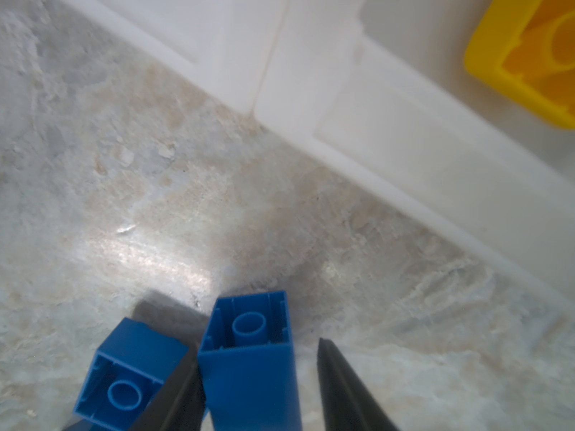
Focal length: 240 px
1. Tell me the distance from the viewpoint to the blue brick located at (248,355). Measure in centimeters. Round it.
8 centimeters
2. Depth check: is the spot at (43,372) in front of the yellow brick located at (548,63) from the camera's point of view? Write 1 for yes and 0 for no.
0
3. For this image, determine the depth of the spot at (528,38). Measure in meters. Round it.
0.07 meters
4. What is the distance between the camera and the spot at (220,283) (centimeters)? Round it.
11 centimeters
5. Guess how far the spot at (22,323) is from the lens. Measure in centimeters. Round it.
10 centimeters
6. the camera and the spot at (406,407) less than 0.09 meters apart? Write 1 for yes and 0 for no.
0
